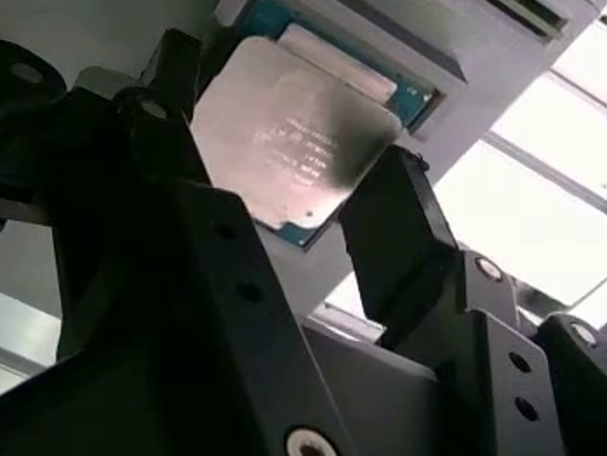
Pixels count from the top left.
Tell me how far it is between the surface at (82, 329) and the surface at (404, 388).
43 millimeters
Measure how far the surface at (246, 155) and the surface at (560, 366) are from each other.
81 millimeters
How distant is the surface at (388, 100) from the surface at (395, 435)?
91 millimeters
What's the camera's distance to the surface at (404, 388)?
91 millimeters
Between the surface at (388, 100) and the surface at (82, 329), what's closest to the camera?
the surface at (82, 329)
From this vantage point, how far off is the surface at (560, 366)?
113 millimeters
